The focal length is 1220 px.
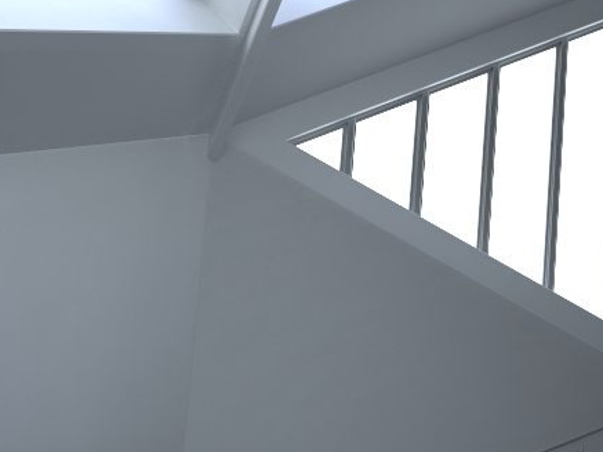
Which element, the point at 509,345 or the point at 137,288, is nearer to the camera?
the point at 137,288

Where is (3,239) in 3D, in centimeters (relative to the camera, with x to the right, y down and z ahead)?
(-365, 16, 1474)

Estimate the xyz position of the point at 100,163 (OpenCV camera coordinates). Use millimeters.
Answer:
(-2745, -858, 16549)

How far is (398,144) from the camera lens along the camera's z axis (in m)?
20.8

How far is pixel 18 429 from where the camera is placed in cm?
1494

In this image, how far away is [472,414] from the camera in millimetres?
19944

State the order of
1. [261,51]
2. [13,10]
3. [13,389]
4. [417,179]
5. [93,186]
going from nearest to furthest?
[13,10] < [13,389] < [93,186] < [261,51] < [417,179]

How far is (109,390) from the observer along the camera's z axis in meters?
16.6

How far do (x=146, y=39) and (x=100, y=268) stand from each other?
3187 mm

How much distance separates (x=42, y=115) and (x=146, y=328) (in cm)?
388

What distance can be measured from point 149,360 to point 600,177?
30.0 feet

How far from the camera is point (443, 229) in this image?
66.4 ft

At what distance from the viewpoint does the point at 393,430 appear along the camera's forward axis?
19445mm

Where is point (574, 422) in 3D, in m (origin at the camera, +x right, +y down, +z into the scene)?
(4.48, 3.25, 20.56)

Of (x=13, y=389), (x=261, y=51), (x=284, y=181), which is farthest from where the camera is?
(x=284, y=181)

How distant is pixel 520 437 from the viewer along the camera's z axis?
20.2m

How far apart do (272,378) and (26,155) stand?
18.6 feet

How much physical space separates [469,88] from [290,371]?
6033 millimetres

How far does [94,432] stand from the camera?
16309mm

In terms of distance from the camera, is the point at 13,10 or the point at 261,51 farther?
the point at 261,51

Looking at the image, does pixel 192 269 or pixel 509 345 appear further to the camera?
pixel 509 345

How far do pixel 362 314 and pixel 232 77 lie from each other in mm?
4391

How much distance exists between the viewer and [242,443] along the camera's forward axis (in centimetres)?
1856
